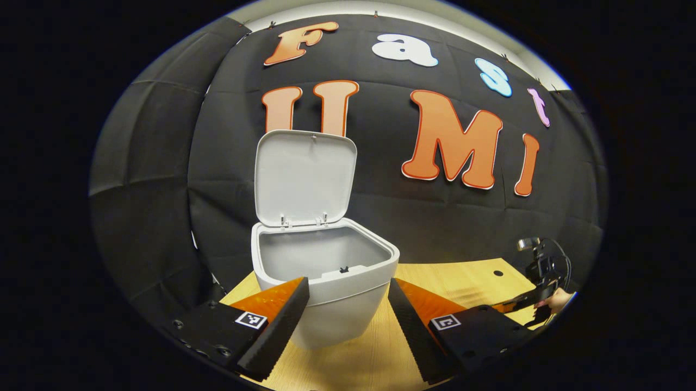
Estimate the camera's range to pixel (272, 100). It's about 462 millimetres away.
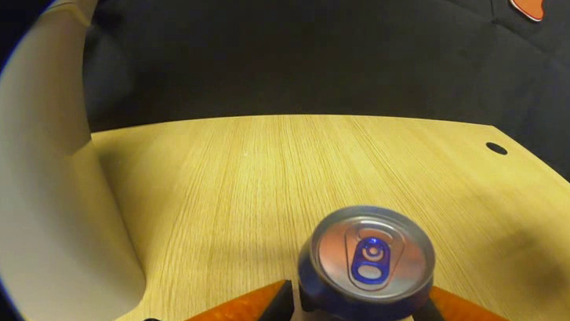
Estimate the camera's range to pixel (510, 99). It's about 443 millimetres away.
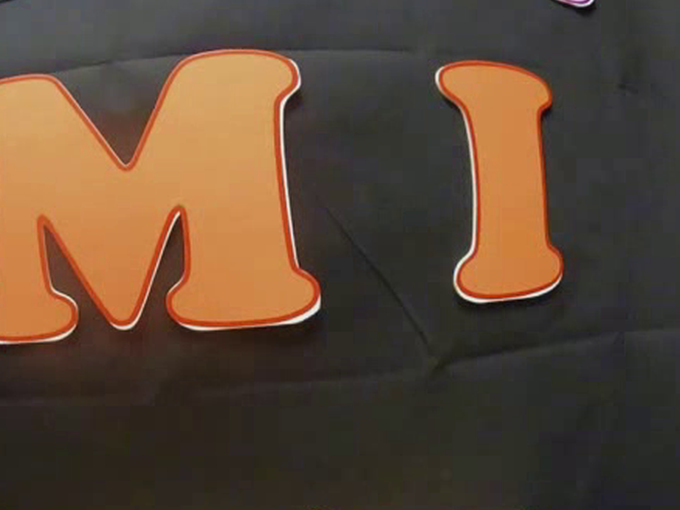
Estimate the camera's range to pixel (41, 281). It's about 448 millimetres away.
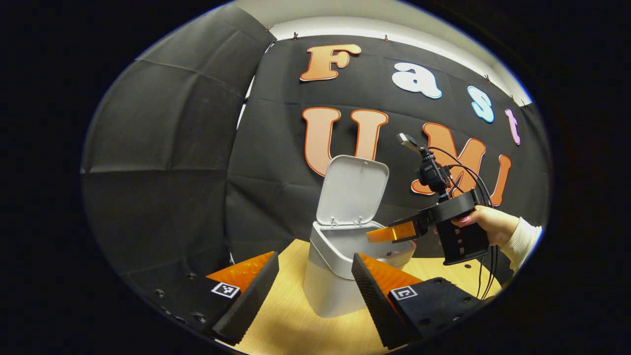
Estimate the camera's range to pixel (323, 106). It's about 595 millimetres away.
